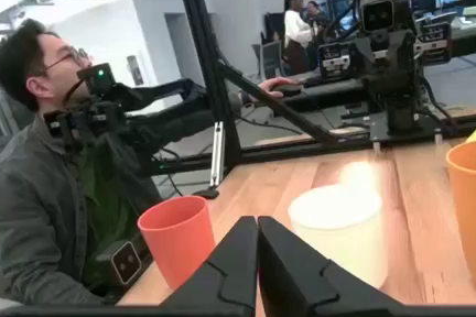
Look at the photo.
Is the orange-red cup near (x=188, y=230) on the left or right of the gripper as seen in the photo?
I'm going with left.

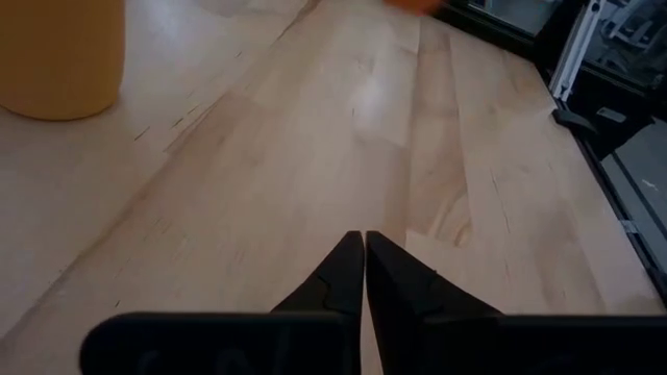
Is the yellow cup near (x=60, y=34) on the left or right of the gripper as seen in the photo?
I'm going with left.

